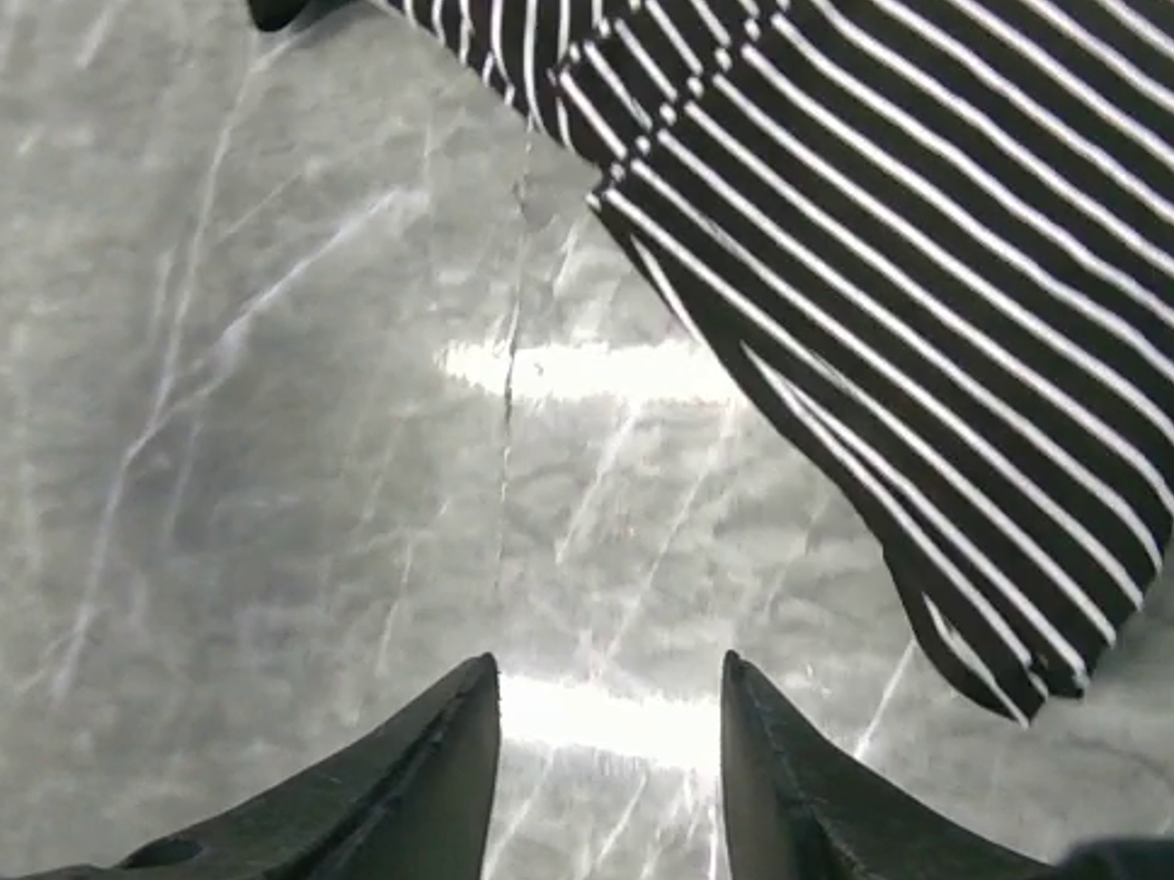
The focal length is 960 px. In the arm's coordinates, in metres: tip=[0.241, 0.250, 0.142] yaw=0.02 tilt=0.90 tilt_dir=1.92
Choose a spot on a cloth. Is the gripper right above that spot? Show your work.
Cloth: pixel (956, 221)
Where the gripper would land: (804, 615)
Error right in the image ≈ 0.043 m
Error up in the image ≈ 0.098 m
Image right, in the arm's axes = (cos(yaw), sin(yaw)) = (cos(0.02), sin(0.02)) = (1.000, 0.020)
Image up, in the arm's axes = (-sin(yaw), cos(yaw)) = (-0.020, 1.000)
Move = error right * image right + error up * image up = 0.043 * (1.000, 0.020) + 0.098 * (-0.020, 1.000) = (0.041, 0.099) m
Target = tip + move = (0.241, 0.250) + (0.041, 0.099) = (0.282, 0.349) m
Distance to move = sqrt(0.041^2 + 0.099^2) = 0.107 m
Lined up (within 0.02 m)? 0.107 >= 0.02, so no
